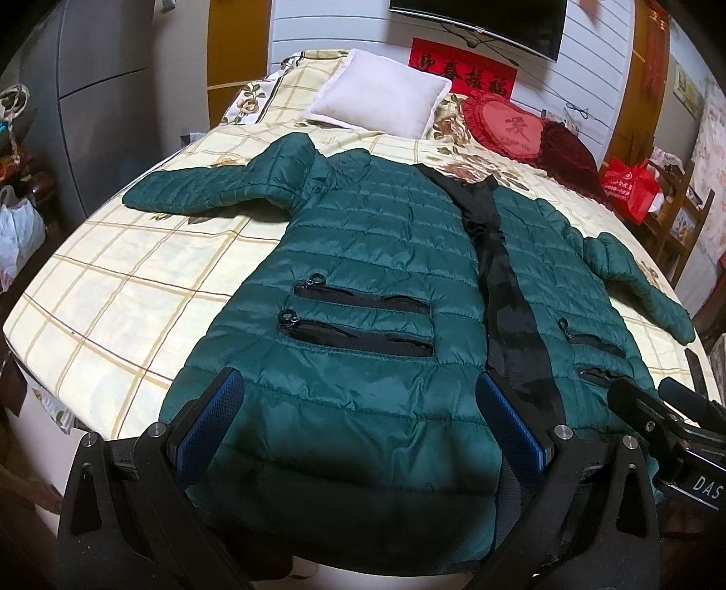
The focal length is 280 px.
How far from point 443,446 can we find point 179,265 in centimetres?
31.2

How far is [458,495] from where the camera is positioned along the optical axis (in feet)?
0.38

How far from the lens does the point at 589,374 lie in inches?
7.52

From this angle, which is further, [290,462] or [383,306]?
[383,306]

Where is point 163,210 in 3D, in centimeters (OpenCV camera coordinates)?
(-30.6, -13.5, 34.5)

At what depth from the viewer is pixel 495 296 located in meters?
0.24

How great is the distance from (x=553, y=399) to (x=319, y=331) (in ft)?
0.62

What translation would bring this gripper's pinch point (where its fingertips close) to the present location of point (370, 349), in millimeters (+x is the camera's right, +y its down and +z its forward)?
(8, 1, 58)

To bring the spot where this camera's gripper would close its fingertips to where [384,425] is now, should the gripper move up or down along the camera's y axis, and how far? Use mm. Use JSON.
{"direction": "down", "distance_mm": 39}

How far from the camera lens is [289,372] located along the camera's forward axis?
17.0 centimetres

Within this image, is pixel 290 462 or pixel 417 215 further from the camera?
pixel 417 215

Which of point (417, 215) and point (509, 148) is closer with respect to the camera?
point (417, 215)

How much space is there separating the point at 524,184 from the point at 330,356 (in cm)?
72.4

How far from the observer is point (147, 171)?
1.570 ft

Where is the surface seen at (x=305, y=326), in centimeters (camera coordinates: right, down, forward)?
(-4.0, 2.2, 20.2)

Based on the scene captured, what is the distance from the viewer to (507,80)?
33.65 inches

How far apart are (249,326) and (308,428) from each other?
0.09 meters

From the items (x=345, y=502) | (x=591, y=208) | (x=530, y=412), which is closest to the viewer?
(x=530, y=412)

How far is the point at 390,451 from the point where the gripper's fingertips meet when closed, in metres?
0.05

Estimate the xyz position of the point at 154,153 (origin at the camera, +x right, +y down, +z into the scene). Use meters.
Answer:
(-1.141, -0.801, 1.092)

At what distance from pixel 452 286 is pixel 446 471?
0.16 metres

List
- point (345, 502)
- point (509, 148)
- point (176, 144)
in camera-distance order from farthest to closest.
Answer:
point (176, 144)
point (509, 148)
point (345, 502)

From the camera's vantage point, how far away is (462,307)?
0.22 metres

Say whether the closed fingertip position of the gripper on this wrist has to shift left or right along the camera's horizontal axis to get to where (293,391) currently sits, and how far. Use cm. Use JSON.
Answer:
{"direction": "left", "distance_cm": 4.0}

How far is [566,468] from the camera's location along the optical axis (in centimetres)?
4.8

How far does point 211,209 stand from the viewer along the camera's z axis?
359mm

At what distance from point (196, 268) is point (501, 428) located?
0.31 metres
